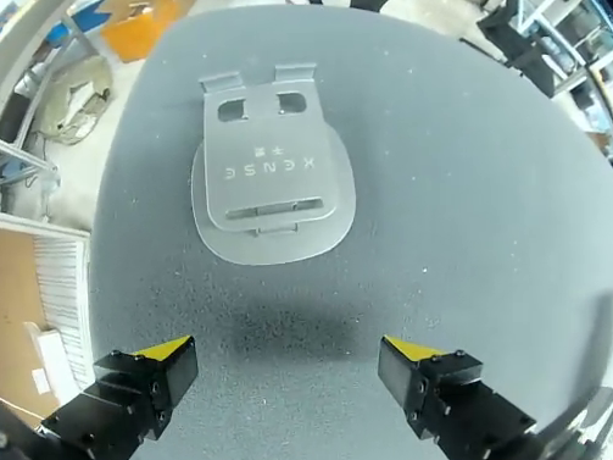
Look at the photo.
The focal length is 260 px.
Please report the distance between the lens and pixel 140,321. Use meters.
0.115 meters

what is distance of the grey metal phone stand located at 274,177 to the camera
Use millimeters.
113 millimeters

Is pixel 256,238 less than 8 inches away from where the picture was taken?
yep

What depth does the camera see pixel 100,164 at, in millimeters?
847 millimeters

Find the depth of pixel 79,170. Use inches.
32.7 inches

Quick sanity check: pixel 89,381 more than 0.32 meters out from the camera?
yep

